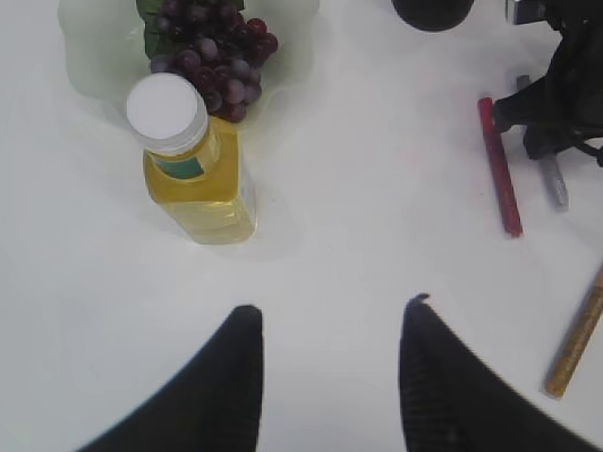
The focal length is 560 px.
Question: Pick the nearer of the yellow bottle @ (190, 165) and the gold glue pen @ (584, 324).
(A) the gold glue pen (B) the yellow bottle
Answer: (B)

Question: What's the distance to the spot at pixel (62, 20) from the camera position?
(A) 91.8 inches (B) 18.4 inches (C) 31.5 inches (D) 53.7 inches
Answer: (B)

Question: what depth is the spot at pixel (111, 143) at
(A) 37.6 inches (B) 19.7 inches
Answer: (B)

Question: Could you check if the spot at pixel (469, 124) is closer to the camera than 43 inches?
(A) Yes (B) No
Answer: (A)

Question: Check if the spot at pixel (381, 262) is closer to camera than the spot at pixel (549, 76).
(A) Yes (B) No
Answer: (B)

Question: What's the distance to the spot at pixel (385, 358) from the camera position?
(A) 34.1 inches (B) 125.9 inches (C) 65.5 inches (D) 17.7 inches
Answer: (D)

Question: Where along the depth axis is the spot at pixel (302, 412), counting from the camera?
(A) 28.3 inches (B) 46.1 inches (C) 17.4 inches (D) 10.7 inches
Answer: (C)

